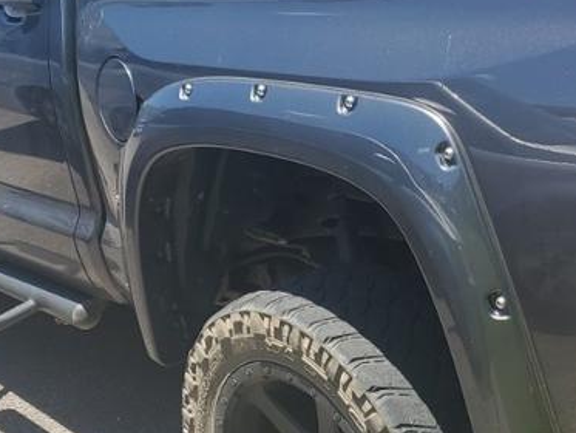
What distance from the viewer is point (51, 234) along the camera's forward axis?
3.13 m

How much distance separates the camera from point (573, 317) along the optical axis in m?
1.72

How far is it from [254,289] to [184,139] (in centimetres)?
68

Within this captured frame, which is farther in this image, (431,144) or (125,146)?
(125,146)

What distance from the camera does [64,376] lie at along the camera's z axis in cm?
418

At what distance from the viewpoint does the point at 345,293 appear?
2.30 m

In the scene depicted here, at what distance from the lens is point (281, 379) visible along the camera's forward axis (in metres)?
2.39

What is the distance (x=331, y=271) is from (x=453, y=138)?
64 cm

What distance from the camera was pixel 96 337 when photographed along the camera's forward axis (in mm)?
4458

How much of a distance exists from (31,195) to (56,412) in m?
1.00

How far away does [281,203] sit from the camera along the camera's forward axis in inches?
106

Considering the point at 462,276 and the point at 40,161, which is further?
the point at 40,161

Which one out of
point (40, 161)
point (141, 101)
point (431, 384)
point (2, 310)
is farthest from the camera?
point (2, 310)

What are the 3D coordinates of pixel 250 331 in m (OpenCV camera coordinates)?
(-0.07, 0.24, 2.38)

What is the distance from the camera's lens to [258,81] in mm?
2214

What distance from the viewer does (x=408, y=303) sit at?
2.27 meters

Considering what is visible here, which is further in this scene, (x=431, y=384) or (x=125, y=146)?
(x=125, y=146)

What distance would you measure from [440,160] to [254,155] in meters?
0.75

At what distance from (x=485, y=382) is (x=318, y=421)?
0.60 metres

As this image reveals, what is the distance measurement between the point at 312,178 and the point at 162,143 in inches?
13.5

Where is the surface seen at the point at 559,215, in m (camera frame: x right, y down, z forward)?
(0.41, 0.00, 1.70)

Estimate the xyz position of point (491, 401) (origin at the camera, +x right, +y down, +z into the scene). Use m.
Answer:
(0.33, 0.30, 1.86)

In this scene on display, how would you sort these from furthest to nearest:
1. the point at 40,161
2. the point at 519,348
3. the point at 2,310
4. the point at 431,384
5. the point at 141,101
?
the point at 2,310
the point at 40,161
the point at 141,101
the point at 431,384
the point at 519,348
